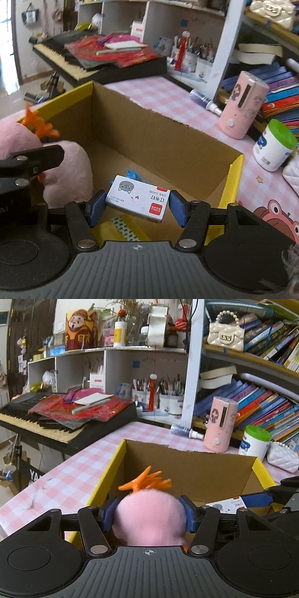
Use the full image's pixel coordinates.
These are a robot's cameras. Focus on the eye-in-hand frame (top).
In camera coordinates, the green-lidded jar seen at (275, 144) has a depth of 31.4 cm.
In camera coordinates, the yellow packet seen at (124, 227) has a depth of 14.6 cm.
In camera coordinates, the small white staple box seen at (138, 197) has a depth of 12.8 cm.
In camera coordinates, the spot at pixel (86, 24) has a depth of 98.5 cm.
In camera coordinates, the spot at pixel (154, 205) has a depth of 12.4 cm.
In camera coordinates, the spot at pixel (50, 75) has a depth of 209.6 cm.
